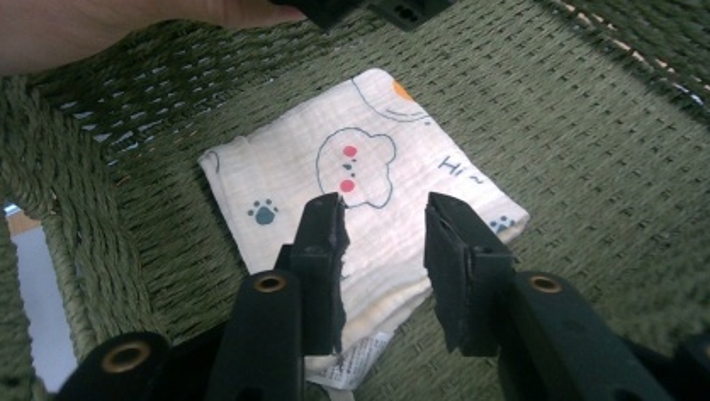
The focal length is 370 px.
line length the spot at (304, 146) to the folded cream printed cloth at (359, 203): 1.9 inches.
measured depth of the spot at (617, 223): 8.7 inches.
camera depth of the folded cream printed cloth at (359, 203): 8.2 inches.
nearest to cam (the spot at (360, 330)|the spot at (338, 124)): The spot at (360, 330).
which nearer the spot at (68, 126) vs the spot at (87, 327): The spot at (87, 327).
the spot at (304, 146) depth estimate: 8.8 inches.
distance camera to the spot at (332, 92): 9.6 inches.
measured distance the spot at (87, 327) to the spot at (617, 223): 10.8 inches.
